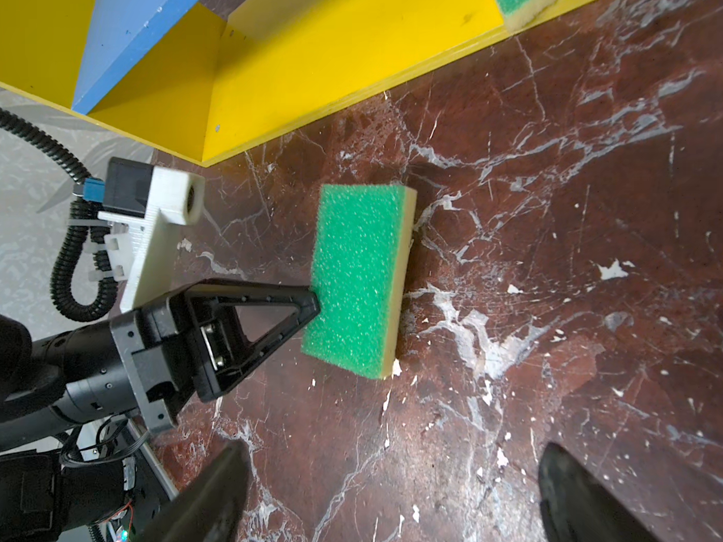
Camera distance of the spot at x=264, y=113 in cm?
39.0
I want the one farther from the camera, the spot at x=374, y=149 or the spot at x=275, y=156.
spot at x=275, y=156
How far apart, point to point, are the spot at x=676, y=269 and the spot at x=264, y=113 in cm?
38.3
I need to know which is nearer the camera, the spot at x=428, y=269 or the spot at x=676, y=269.
spot at x=676, y=269
Let me check the distance from the spot at x=275, y=156 to the spot at x=428, y=269. Measure in cm.
23.0
farther from camera: the spot at x=472, y=143 or the spot at x=414, y=15?
spot at x=414, y=15
